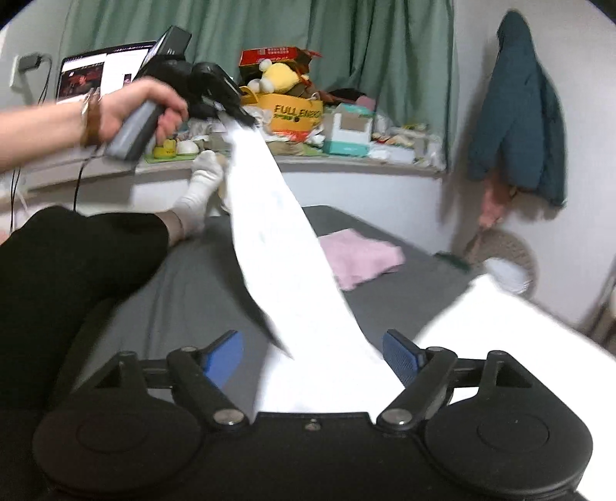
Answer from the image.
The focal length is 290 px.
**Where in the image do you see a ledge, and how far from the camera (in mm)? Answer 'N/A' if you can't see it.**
column 347, row 164, 866 mm

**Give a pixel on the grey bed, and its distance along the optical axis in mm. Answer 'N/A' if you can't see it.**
column 385, row 297, 465 mm

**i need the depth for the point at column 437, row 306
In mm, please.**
448 mm

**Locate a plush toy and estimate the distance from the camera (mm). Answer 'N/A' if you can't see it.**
column 279, row 77, 965 mm

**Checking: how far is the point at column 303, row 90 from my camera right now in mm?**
1014 mm

